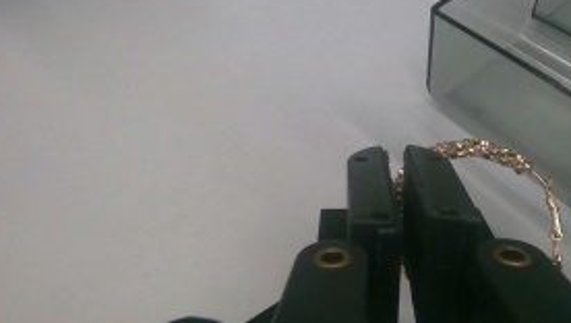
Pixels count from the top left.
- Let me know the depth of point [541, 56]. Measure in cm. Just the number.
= 16.4
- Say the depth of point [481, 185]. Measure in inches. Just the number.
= 5.6
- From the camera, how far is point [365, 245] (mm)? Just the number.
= 67
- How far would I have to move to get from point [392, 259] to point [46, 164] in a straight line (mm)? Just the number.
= 151
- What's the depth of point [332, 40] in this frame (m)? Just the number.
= 0.192
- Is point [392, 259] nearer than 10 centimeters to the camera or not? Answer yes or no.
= Yes.
